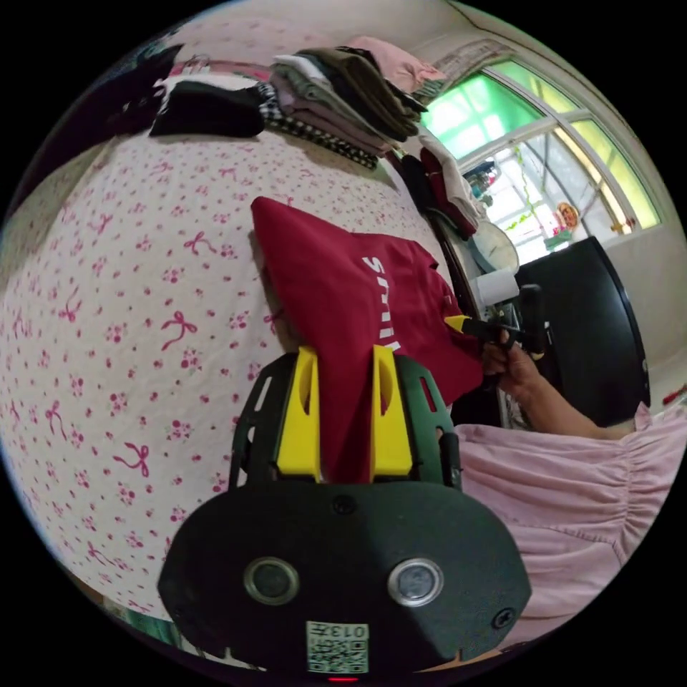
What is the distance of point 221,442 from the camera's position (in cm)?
13.1

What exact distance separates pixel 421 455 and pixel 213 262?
0.697 feet

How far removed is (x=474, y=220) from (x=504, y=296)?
31.2 centimetres

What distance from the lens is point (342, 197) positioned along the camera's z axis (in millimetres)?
303

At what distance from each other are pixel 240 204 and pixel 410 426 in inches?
10.59

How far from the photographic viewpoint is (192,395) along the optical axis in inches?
4.95

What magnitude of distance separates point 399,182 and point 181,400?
0.812m

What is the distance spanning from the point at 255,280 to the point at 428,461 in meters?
0.196

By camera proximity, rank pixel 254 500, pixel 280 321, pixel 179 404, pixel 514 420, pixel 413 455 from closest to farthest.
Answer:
pixel 254 500 < pixel 413 455 < pixel 179 404 < pixel 280 321 < pixel 514 420

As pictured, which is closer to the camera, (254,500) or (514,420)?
(254,500)

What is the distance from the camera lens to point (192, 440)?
11.7cm

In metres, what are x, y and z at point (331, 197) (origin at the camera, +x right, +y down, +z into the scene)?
(-0.024, -0.254, 0.285)

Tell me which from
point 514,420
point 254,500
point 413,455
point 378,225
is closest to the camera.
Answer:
point 254,500

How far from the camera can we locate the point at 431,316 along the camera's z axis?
29.1 cm

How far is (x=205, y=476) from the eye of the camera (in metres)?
0.114

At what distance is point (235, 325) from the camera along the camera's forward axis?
15.9 cm

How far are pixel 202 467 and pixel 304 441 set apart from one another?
12.1cm

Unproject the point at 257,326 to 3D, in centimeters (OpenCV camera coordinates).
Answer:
(-8.0, -2.0, 17.1)

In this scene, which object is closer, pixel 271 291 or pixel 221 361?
pixel 221 361

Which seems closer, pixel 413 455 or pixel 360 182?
pixel 413 455

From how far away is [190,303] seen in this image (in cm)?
13.7

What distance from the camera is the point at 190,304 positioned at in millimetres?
136

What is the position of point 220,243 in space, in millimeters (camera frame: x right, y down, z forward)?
(-124, -103, 160)
